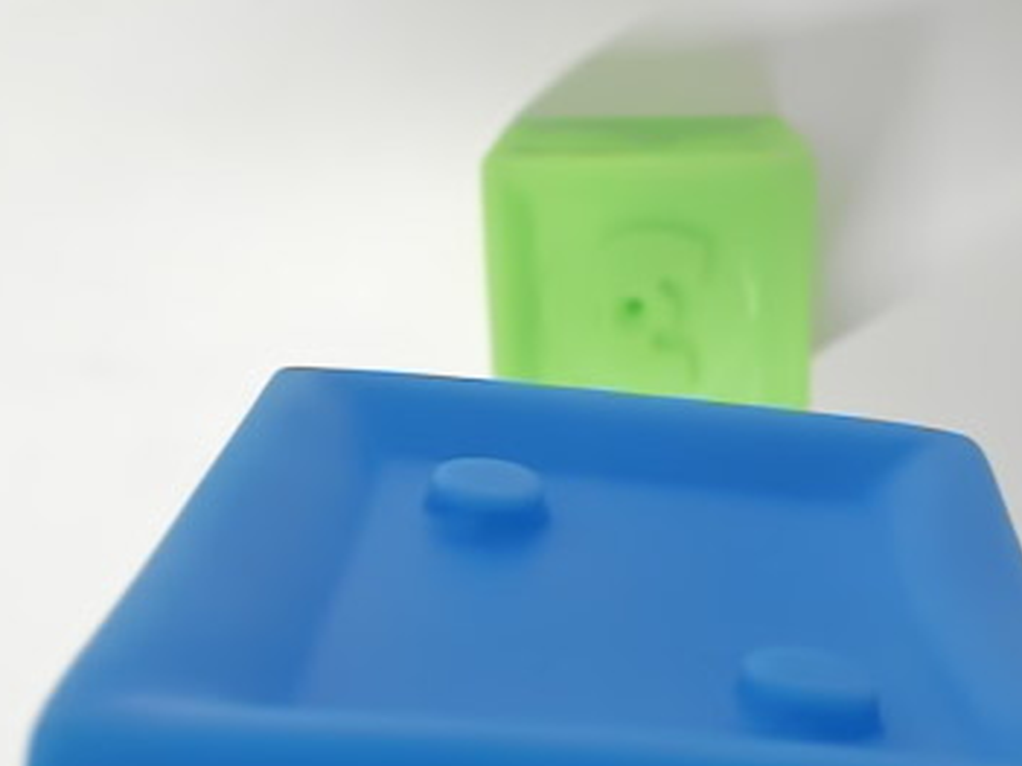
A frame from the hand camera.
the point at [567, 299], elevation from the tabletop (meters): 0.05
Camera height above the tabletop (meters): 0.29
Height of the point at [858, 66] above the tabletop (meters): 0.00
